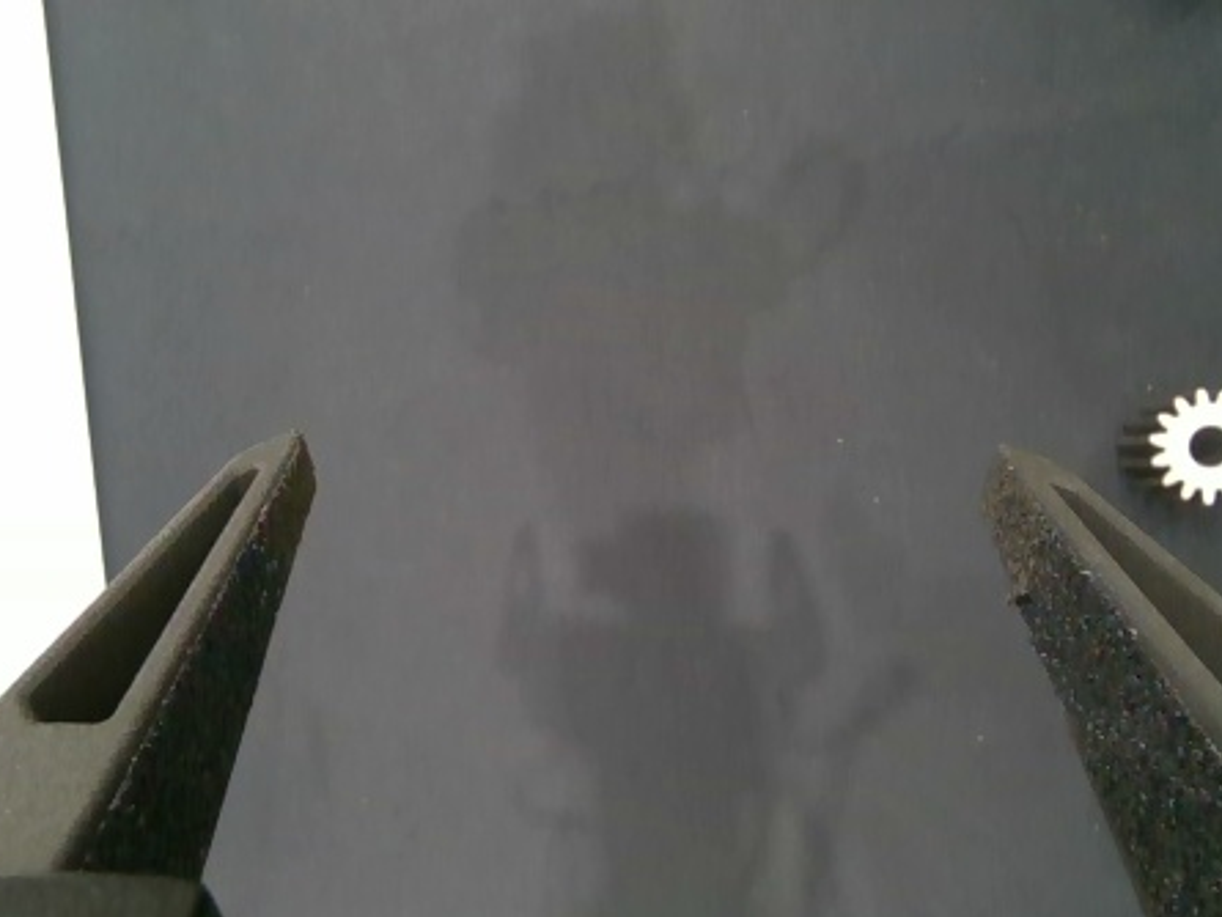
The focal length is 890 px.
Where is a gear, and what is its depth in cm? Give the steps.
Pixel: (1193, 448)
Opposite edges: (1194, 393), (1194, 495)
Span in the image = 495 - 393 = 102 px
Real span ≈ 3.8 cm
Depth = focal length × real span / span in the image = 890 × 3.8 / 102 = 33.2 cm
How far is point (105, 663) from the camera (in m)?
0.085
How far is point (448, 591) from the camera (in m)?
0.378
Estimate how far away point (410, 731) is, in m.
0.381
